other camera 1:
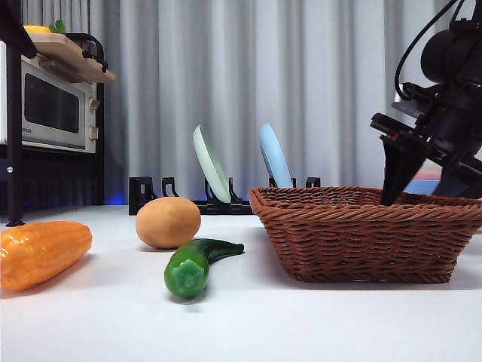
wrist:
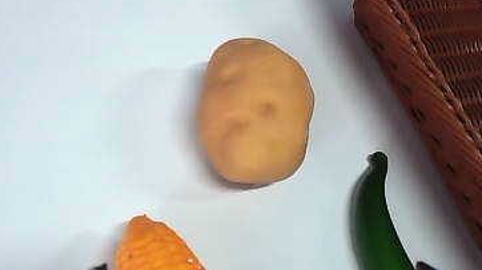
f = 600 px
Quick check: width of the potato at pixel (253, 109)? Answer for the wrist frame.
2.4 inches.
